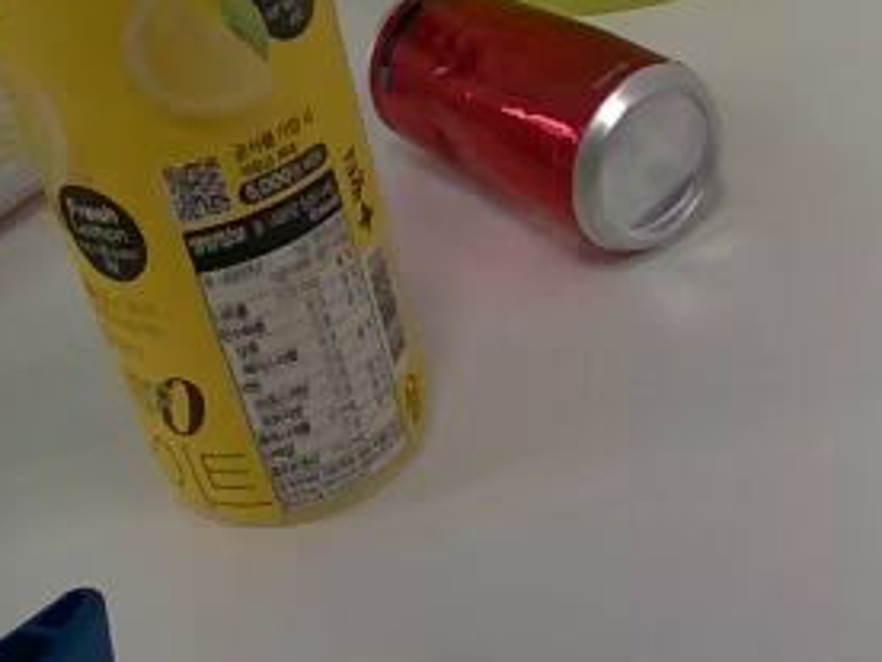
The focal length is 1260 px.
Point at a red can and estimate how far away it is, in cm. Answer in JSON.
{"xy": [595, 135], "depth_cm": 31.6}
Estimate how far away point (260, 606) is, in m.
0.257
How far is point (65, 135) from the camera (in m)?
0.217
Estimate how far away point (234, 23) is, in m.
0.214
